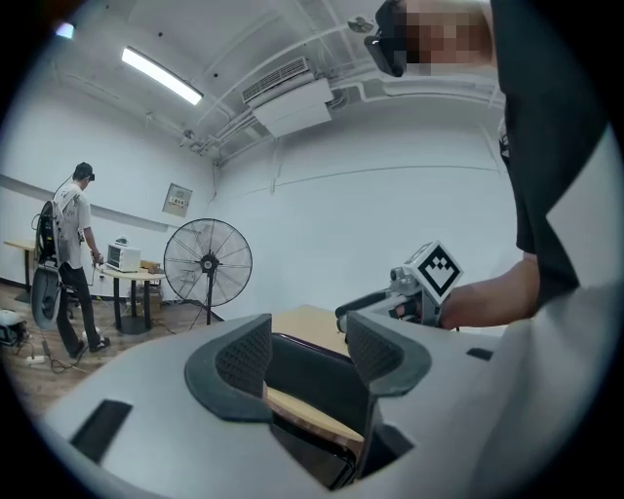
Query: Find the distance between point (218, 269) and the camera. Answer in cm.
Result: 119.5 cm
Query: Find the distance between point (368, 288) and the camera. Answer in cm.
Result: 123.1 cm
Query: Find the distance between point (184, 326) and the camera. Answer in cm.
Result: 157.9 cm
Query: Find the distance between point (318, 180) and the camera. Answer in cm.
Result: 165.1 cm
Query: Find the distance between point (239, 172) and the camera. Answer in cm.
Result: 247.5 cm
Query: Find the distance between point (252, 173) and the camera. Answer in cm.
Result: 226.0 cm
